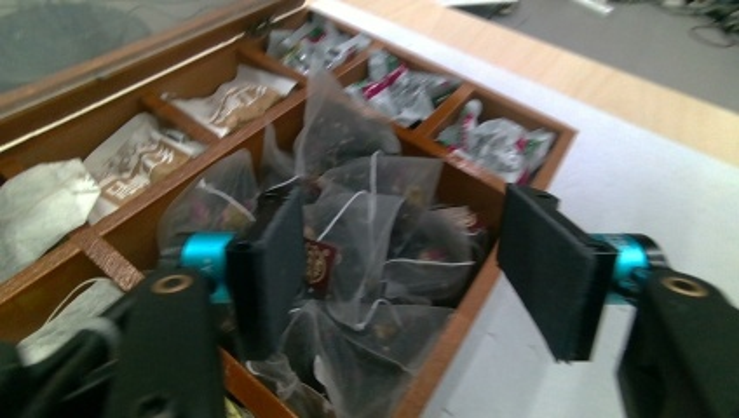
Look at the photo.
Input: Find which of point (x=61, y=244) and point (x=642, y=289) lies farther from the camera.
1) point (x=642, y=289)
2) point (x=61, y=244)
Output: 2)
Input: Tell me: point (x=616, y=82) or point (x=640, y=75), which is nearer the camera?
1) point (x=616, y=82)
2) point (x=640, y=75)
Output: 1)
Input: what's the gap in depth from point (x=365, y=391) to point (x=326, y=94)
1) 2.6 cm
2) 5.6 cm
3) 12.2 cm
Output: 2)
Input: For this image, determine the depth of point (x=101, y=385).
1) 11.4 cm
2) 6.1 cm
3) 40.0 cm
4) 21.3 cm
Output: 2)
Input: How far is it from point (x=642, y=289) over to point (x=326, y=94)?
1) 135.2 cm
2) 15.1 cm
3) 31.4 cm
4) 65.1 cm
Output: 2)
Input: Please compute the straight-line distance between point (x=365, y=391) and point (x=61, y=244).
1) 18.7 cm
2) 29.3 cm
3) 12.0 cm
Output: 3)
